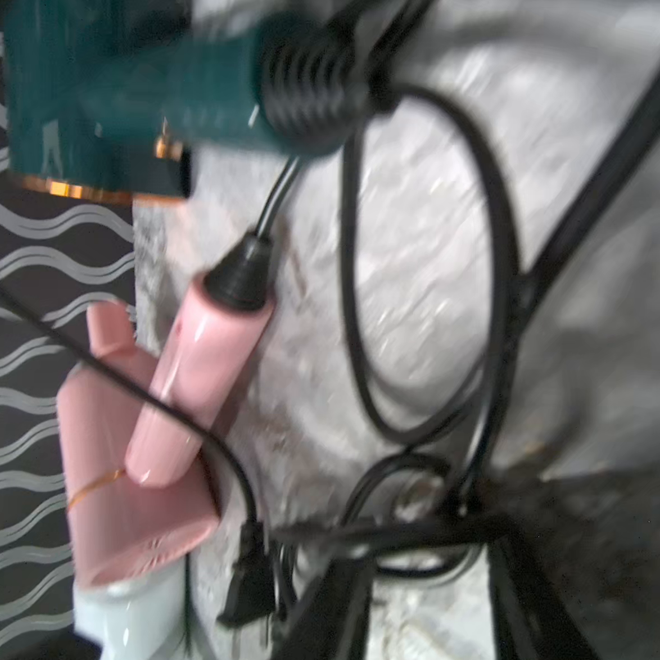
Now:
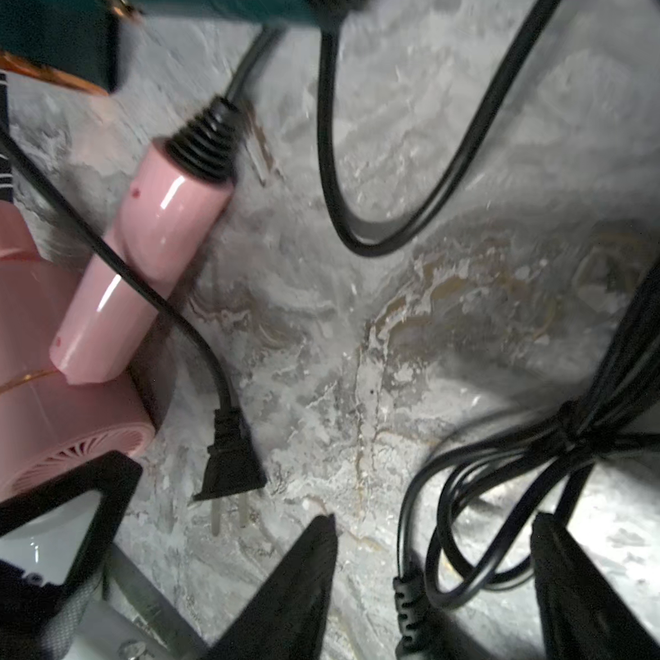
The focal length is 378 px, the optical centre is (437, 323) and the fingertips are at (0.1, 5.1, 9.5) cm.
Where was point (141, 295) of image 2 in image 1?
[184, 425]
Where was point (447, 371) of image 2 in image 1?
[481, 590]
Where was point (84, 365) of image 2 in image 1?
[149, 473]
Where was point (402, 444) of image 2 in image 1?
[429, 653]
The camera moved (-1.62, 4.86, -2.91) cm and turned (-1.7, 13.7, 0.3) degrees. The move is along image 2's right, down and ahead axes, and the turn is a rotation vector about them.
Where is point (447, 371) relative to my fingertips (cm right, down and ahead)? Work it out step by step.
In image 1: (481, 590)
Lens distortion: small
With the camera's turn undone = (481, 590) rotated by (1.7, -13.7, -0.3) degrees = (392, 574)
Shift in y = 574 - 371 = 203 px
Pixels from centre = 574 - 323 = 251 px
Depth = (focal length * move down - pixels from centre * move ahead) / shift = (378 * 4.86 - 251 * (-2.91)) / 203 = (1837.08 - (-730.41)) / 203 = 2567.49 / 203 = 12.6 cm
Right of the camera = (x - centre x) * depth / focal length = (447 - 437) * 12.6 / 378 = 0.3 cm
Down from the camera = (y - centre y) * depth / focal length = (371 - 323) * 12.6 / 378 = 1.6 cm
Offset = (right, down, depth) - fingertips = (0.3, 1.6, 12.6) - (0.1, 5.1, 9.5) = (0.2, -3.5, 3.1) cm
Would closing now pinch that exact spot? no
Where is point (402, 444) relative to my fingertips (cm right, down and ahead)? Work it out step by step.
In image 1: (429, 653)
Lens distortion: small
With the camera's turn undone = (429, 653) rotated by (1.7, -13.7, -0.3) degrees = (339, 645)
Shift in y = 645 - 444 = 201 px
Pixels from centre = 645 - 323 = 322 px
Depth = (focal length * move down - pixels from centre * move ahead) / shift = (378 * 4.86 - 322 * (-2.91)) / 201 = (1837.08 - (-937.02)) / 201 = 2774.1 / 201 = 13.8 cm
Right of the camera ≈ -1.3 cm
Down from the camera ≈ 4.2 cm
Offset = (right, down, depth) - fingertips = (-1.3, 4.2, 13.8) - (0.1, 5.1, 9.5) = (-1.4, -0.9, 4.3) cm
Would closing now pinch that exact spot? no
